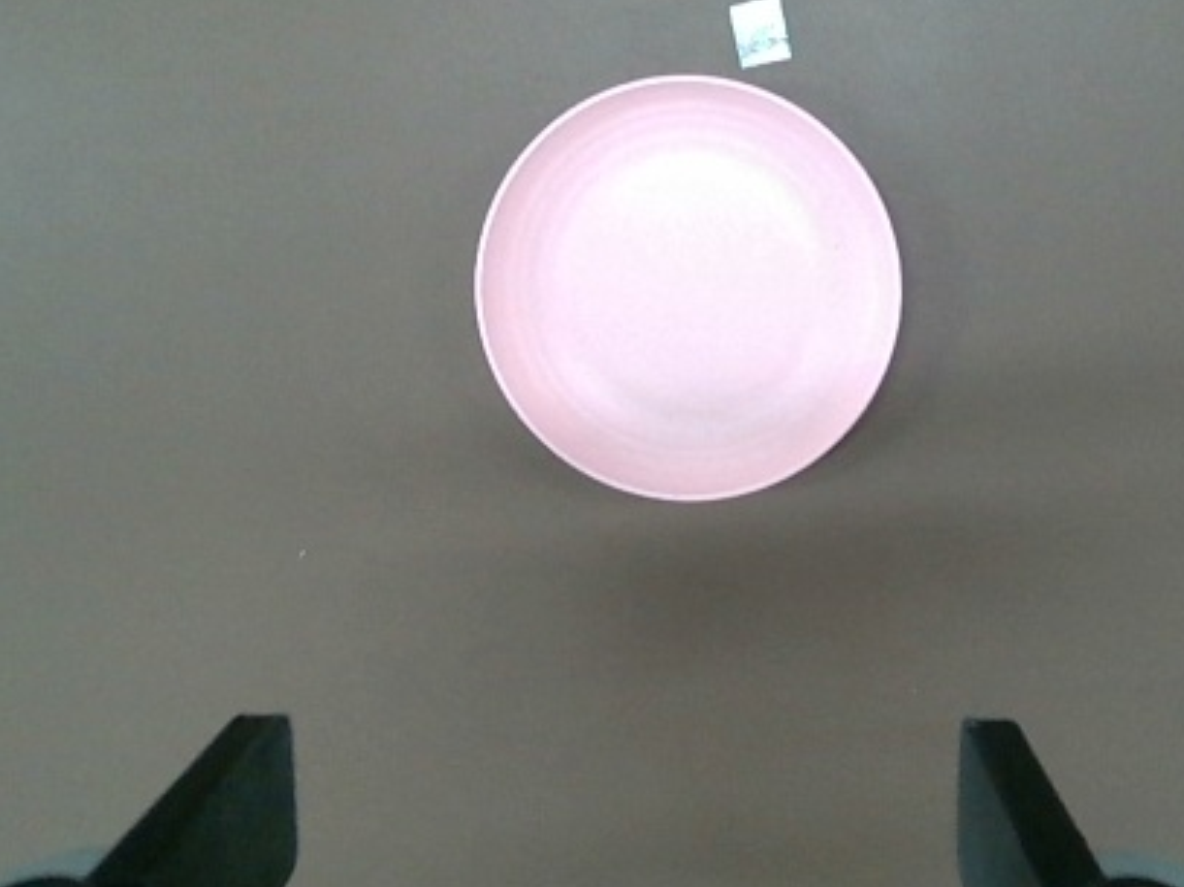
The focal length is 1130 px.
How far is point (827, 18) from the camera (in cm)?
52.8
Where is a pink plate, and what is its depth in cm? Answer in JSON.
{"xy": [688, 260], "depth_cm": 53.7}
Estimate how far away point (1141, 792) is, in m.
0.55
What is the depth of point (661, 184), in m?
0.53
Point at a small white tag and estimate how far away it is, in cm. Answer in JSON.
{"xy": [760, 30], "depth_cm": 53.0}
